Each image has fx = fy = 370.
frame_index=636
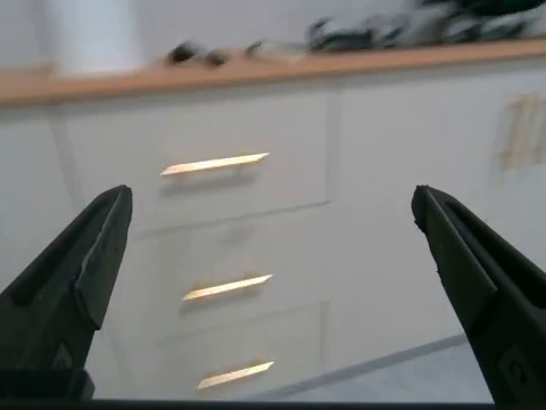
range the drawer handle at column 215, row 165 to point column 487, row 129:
51.7 centimetres.
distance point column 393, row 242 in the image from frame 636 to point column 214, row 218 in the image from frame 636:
38.1 centimetres.
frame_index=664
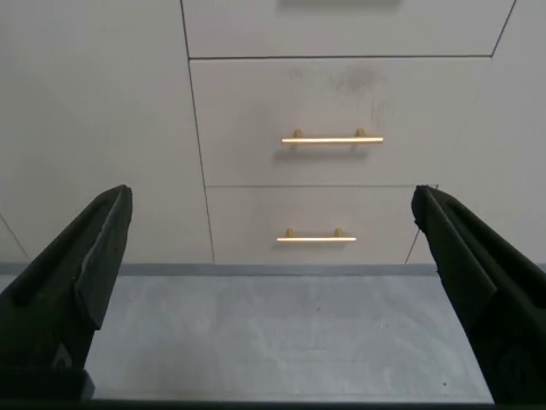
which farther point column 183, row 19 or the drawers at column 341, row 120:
The drawers at column 341, row 120.
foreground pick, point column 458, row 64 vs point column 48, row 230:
Point column 458, row 64.
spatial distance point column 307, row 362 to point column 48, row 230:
57.5 centimetres.
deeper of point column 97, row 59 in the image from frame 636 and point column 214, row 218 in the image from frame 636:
Point column 214, row 218 in the image from frame 636.
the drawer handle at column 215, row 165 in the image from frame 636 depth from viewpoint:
55.5 centimetres.
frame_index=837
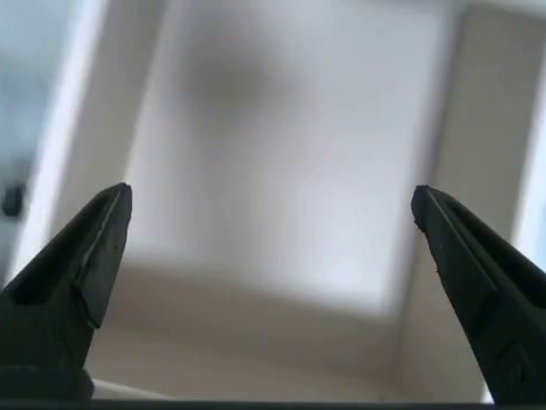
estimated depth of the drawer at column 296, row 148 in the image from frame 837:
39.5 centimetres.
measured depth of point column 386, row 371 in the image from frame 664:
70.2 centimetres.
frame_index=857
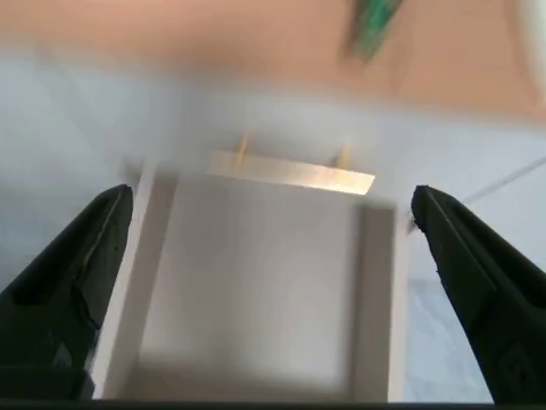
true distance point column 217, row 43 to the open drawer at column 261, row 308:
43.0 centimetres.
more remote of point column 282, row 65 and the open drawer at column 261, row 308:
The open drawer at column 261, row 308.
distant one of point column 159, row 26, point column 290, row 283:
Point column 290, row 283.
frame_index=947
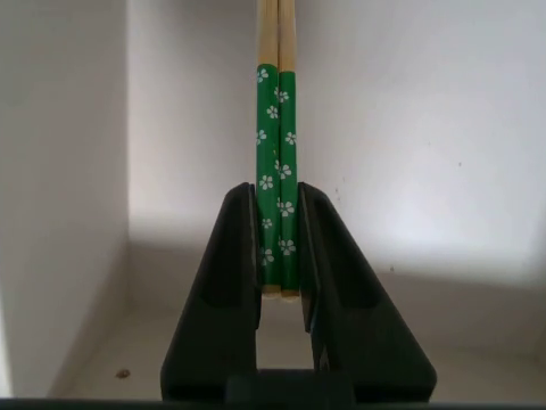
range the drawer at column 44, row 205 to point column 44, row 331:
6.8 centimetres.
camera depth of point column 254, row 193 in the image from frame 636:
60.7 centimetres.
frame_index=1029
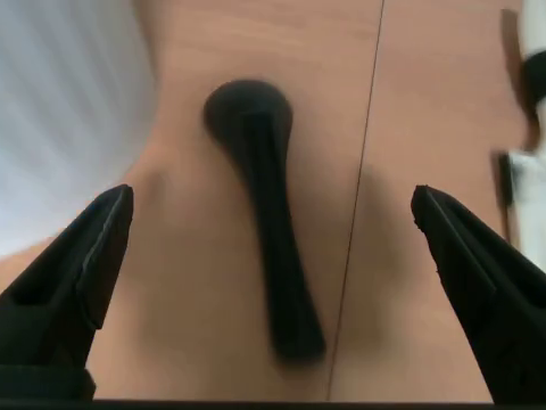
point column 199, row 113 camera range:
22.0 centimetres.
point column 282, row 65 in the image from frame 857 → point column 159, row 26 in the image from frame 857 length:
7.9 centimetres.
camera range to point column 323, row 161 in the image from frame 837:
39.7 centimetres.
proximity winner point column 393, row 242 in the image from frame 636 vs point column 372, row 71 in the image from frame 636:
Point column 372, row 71 in the image from frame 636.
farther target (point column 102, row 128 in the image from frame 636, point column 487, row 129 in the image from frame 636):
Point column 487, row 129 in the image from frame 636.
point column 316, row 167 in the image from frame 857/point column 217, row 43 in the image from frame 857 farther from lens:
Point column 316, row 167 in the image from frame 857.
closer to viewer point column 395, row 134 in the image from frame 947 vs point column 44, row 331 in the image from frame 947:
Point column 44, row 331 in the image from frame 947.
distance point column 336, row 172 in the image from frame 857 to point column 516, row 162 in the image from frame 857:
14.6 centimetres.
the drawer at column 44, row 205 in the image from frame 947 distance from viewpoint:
18.3 centimetres.
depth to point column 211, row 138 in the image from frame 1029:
21.4 centimetres.
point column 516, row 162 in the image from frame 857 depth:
31.4 centimetres.
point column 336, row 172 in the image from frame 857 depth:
35.9 centimetres.
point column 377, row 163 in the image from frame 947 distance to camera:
25.9 centimetres.
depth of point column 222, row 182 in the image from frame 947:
26.8 centimetres.
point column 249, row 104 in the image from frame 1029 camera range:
21.2 centimetres.
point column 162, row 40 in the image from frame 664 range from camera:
46.9 centimetres.
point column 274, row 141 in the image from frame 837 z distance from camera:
39.4 centimetres.
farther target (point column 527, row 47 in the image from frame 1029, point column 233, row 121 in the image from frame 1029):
Point column 527, row 47 in the image from frame 1029.
